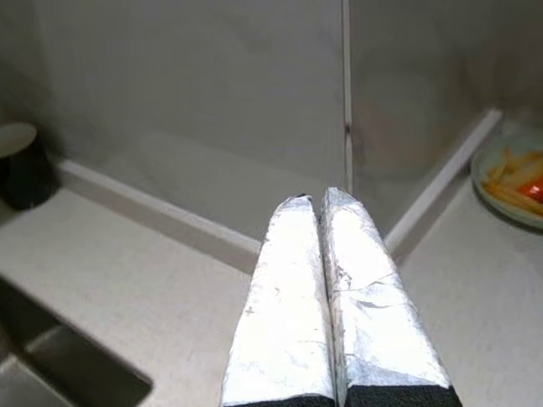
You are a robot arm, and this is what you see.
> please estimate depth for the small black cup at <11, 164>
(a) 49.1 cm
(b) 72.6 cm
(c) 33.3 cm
b
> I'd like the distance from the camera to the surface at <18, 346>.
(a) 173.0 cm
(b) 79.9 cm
b
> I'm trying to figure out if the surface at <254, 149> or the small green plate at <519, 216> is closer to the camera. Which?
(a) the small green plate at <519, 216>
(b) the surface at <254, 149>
b
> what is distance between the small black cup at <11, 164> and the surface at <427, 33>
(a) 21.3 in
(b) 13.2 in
a
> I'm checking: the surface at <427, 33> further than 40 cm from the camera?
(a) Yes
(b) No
a
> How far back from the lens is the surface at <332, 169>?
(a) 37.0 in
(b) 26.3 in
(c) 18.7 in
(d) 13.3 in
c
